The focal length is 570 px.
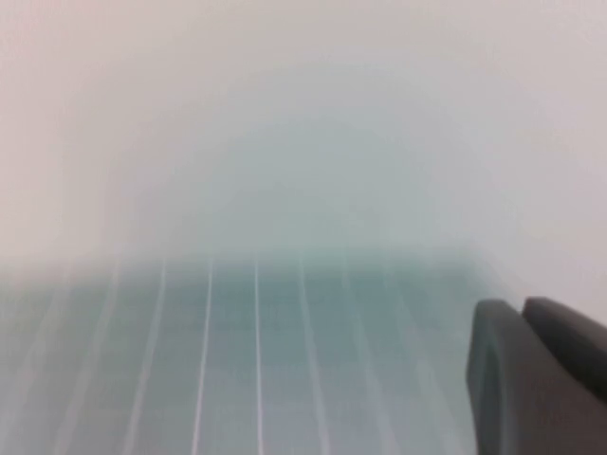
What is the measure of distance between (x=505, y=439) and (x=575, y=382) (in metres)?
0.022

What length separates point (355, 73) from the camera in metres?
0.523

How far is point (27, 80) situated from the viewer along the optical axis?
0.509 m

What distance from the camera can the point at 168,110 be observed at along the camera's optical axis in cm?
53.5

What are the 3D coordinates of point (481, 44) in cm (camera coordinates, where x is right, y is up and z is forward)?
(16.6, 17.1, 51.9)

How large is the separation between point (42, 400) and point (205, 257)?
0.675 feet

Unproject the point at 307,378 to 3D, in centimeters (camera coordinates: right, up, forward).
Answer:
(1.1, -13.4, 52.9)

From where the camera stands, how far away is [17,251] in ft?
1.948

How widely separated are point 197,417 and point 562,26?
467mm

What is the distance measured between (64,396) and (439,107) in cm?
42.8

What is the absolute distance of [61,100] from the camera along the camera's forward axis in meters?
0.524

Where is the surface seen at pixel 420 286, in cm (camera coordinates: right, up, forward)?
(13.8, -5.8, 63.3)

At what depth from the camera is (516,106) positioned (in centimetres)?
55.4

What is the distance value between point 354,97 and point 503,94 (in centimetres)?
14.2

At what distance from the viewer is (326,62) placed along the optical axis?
1.693ft

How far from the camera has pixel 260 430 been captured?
46.7 cm

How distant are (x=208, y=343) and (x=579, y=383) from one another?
50.9cm

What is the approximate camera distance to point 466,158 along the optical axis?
22.71 inches
